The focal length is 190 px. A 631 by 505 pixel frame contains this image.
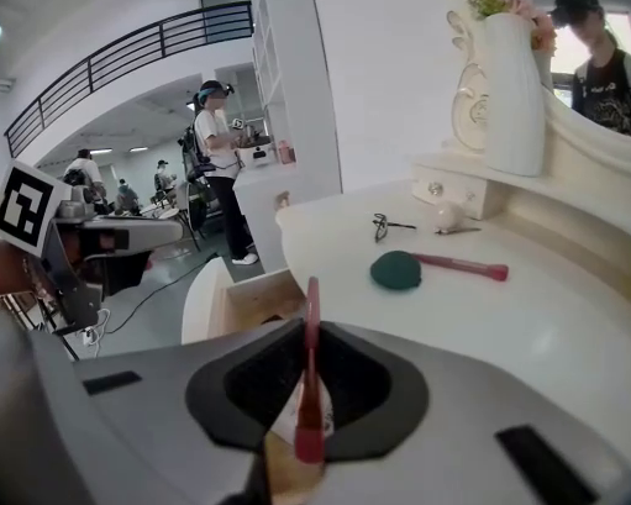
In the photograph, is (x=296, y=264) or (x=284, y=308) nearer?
(x=296, y=264)

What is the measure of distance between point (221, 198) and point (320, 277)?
1.497 metres

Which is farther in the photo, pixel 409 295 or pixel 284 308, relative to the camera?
pixel 284 308

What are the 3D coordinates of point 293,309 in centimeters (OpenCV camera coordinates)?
(-4.2, 10.9, 35.2)

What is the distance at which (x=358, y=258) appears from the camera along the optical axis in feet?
0.782

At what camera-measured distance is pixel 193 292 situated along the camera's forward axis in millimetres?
280

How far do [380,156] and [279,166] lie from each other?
2.767ft

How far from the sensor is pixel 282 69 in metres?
0.635

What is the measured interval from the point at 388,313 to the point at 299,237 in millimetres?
191

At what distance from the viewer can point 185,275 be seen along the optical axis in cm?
164.4

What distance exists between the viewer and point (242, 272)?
153.7cm

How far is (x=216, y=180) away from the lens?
4.320ft

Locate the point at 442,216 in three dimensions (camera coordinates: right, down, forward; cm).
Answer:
(19.0, -5.0, 24.3)

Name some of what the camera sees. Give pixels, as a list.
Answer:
- thin red stick (309, 378)

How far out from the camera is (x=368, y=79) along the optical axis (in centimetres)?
49.5

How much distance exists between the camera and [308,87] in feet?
2.345

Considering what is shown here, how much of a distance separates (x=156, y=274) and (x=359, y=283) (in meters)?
2.405

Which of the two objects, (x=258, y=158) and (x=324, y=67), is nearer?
(x=324, y=67)
